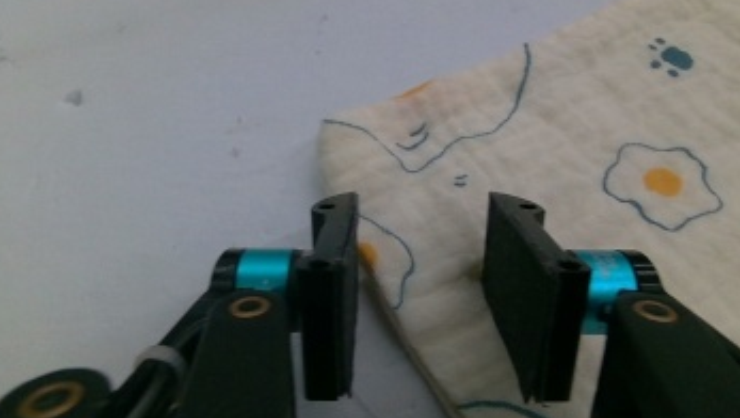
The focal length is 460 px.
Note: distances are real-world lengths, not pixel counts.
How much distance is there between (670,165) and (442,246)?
78 millimetres

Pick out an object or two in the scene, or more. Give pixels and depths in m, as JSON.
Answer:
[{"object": "bare mat", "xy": [118, 116], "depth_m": 0.144}]

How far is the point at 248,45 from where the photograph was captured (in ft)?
0.522

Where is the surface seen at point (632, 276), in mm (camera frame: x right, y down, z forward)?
(43, 11, 74)

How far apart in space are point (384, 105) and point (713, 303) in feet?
0.328

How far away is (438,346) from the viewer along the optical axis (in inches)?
3.85

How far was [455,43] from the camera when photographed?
0.157 metres

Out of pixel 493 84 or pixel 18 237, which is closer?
pixel 18 237

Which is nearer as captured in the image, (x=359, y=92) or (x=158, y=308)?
(x=158, y=308)

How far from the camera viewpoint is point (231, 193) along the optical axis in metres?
0.128

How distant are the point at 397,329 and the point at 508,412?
28 mm

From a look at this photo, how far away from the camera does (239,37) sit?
161mm

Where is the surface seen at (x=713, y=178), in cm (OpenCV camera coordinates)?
(9.6, -0.9, 12.6)

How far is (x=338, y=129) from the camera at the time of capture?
135 mm

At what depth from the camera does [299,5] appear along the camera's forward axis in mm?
170

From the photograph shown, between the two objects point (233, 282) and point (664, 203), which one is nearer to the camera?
point (233, 282)

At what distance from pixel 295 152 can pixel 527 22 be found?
3.75 inches

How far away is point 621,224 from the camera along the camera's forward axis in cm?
11.9
